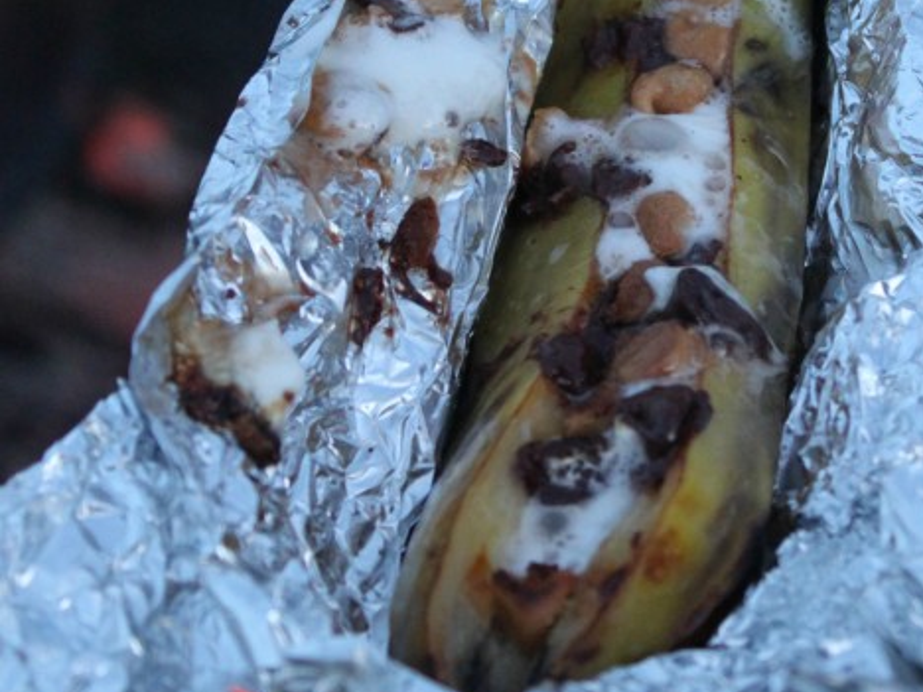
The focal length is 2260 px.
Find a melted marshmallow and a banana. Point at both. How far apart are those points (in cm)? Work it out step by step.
Melted marshmallow: at (409, 81), depth ≈ 38.0 cm
Banana: at (645, 253), depth ≈ 37.8 cm
Difference across the image ≈ 4.9 cm
Depth difference = 38.0 - 37.8 = 0.2 cm
Total distance = √(difference across the image² + depth difference²) = √(4.9² + 0.2²) = 4.9 cm
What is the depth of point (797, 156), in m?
0.40
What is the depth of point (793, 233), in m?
0.39
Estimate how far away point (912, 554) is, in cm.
34.5
